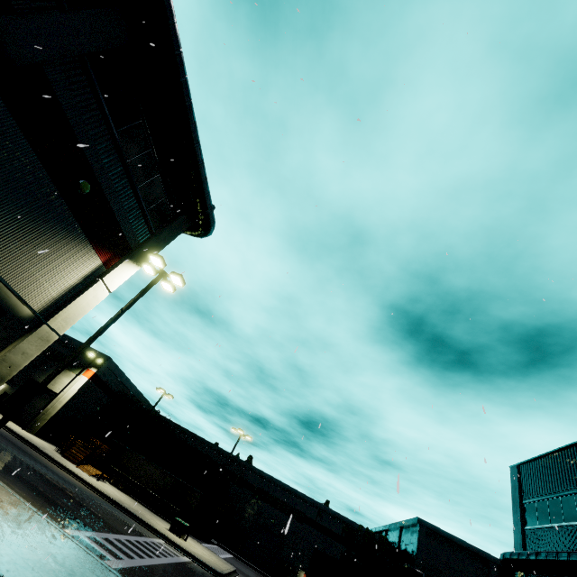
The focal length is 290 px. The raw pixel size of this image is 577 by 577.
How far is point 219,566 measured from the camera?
23.8 meters

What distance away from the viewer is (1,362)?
975 centimetres

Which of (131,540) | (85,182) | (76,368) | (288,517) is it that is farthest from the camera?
(288,517)

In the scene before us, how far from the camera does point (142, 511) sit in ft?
90.0

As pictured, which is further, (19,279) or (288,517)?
(288,517)

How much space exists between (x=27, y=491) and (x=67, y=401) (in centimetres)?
2626

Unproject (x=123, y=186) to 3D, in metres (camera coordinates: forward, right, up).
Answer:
(12.04, -6.87, 4.27)

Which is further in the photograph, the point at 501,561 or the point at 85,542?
the point at 501,561

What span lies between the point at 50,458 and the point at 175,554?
15.0 m

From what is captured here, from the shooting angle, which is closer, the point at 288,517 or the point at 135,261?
the point at 135,261

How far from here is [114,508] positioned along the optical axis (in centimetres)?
2272

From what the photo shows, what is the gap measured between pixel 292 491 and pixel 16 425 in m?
39.5

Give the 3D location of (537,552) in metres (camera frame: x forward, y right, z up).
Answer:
(16.67, 14.41, -15.24)

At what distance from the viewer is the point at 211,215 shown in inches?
632

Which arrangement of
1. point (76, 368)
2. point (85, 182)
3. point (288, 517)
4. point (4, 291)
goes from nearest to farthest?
1. point (4, 291)
2. point (85, 182)
3. point (76, 368)
4. point (288, 517)

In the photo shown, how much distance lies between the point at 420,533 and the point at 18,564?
55717 mm

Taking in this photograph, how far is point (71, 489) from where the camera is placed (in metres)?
19.9

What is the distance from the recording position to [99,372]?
127 ft

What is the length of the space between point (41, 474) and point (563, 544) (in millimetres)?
32011

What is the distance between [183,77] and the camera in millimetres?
11398

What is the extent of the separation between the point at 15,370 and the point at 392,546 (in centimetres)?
7074

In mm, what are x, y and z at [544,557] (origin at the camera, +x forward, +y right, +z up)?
(15922, 14156, -14852)

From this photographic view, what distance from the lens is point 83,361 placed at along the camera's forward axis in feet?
128
